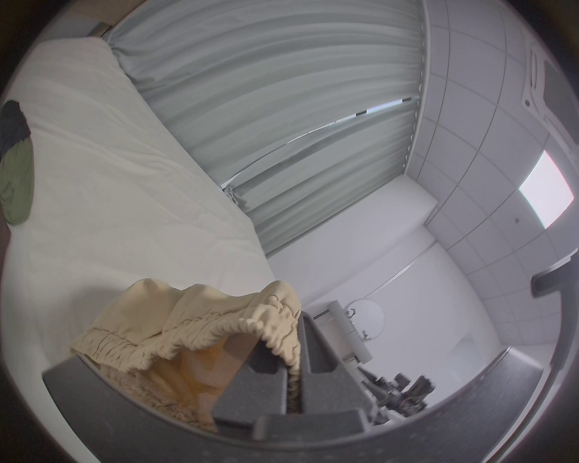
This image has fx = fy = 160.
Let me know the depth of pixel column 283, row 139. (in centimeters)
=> 115.2
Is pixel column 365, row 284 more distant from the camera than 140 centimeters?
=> Yep
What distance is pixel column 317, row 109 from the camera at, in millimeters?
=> 1045
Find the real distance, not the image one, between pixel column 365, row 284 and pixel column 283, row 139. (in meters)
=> 2.361
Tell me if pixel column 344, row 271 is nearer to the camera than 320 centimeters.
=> Yep
